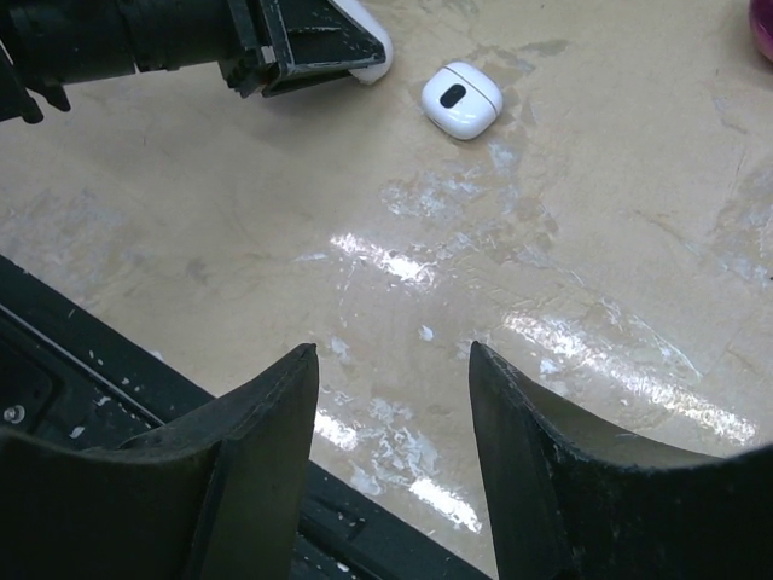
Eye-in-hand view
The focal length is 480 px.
Can you estimate how wide the white charging case seen at x=460, y=97 actually is?
(A) 9.0 cm
(B) 5.2 cm
(C) 15.8 cm

B

Tell me the distance between the camera and the white charging case seen at x=460, y=97.
(A) 227.1 cm
(B) 31.5 cm
(C) 60.9 cm
(D) 117.6 cm

B

